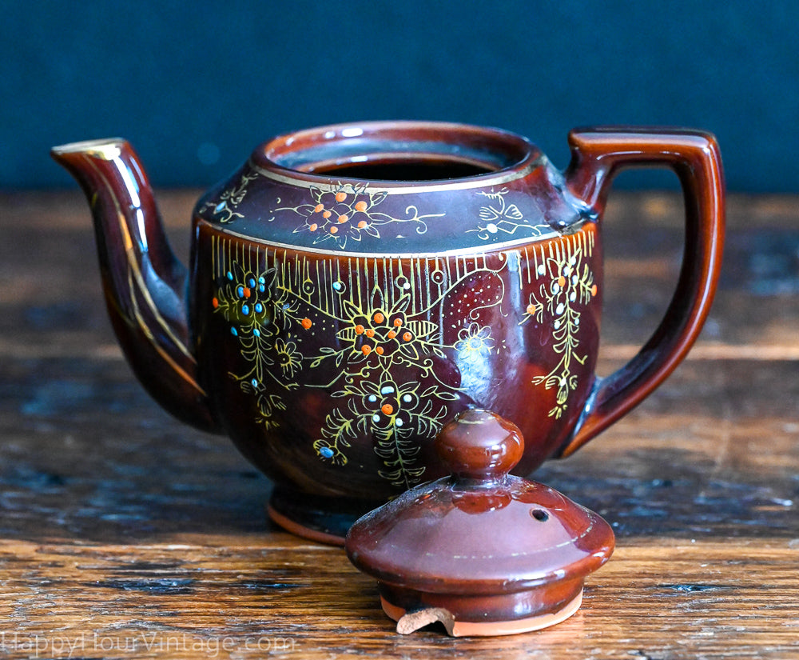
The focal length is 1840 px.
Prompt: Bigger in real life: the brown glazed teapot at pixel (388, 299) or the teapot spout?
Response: brown glazed teapot

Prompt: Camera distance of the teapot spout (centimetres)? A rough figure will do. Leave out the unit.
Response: 50

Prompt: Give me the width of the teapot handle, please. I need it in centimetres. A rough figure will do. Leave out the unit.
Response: 4

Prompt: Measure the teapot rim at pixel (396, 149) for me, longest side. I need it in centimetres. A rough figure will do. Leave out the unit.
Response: 8

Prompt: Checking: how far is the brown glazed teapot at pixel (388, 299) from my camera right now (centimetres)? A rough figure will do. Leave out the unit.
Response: 45

